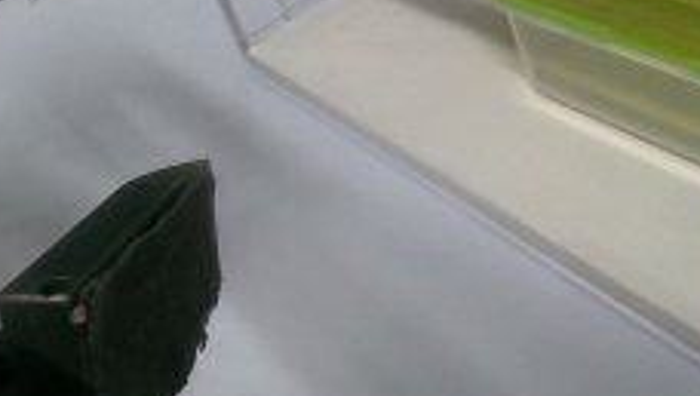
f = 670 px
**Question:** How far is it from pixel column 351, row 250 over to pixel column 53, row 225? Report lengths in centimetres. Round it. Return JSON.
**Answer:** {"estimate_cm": 14}

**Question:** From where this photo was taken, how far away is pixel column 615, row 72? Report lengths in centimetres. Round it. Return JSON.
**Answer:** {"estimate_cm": 22}

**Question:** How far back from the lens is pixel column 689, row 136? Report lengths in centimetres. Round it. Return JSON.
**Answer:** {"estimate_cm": 22}

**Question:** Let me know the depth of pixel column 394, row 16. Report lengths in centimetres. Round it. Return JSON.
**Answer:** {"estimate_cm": 33}

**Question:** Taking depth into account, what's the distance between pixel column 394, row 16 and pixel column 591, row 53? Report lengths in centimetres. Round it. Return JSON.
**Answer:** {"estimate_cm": 13}

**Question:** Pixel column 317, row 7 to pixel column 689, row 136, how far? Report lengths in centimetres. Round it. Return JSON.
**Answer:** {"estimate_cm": 20}

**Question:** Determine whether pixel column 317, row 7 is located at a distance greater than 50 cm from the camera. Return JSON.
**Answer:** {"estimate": false}

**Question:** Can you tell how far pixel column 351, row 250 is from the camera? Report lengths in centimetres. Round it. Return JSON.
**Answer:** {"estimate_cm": 25}

